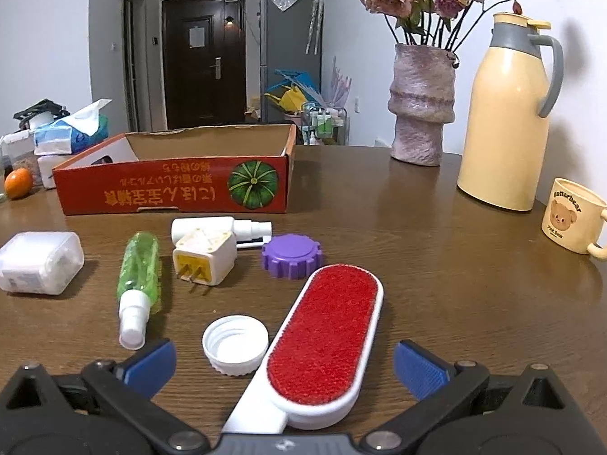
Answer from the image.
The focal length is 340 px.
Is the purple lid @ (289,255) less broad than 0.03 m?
no

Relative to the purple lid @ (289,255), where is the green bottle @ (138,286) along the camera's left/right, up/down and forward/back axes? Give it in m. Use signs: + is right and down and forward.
[-0.110, 0.023, -0.055]

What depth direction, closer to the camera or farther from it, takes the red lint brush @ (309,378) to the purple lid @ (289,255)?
farther

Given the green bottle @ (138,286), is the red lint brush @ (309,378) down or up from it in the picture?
down

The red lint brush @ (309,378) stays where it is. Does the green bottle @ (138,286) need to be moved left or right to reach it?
right

